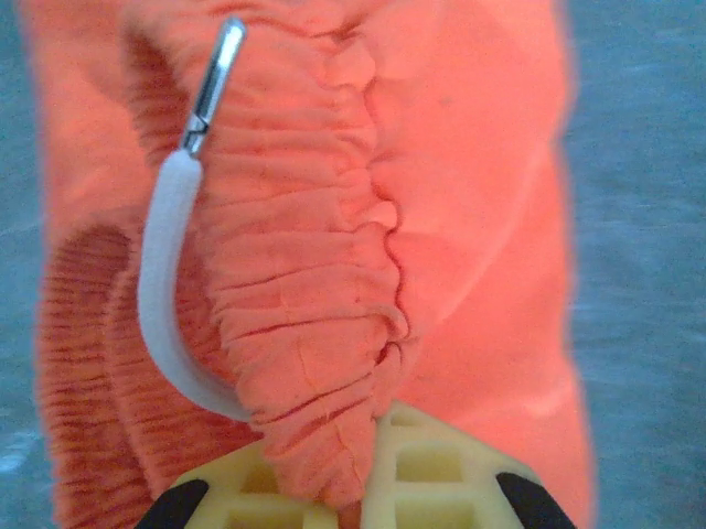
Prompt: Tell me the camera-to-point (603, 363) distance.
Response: Around 322 mm

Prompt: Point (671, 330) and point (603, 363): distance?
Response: Around 73 mm

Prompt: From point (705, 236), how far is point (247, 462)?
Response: Around 422 mm

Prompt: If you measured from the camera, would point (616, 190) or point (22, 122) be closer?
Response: Point (22, 122)

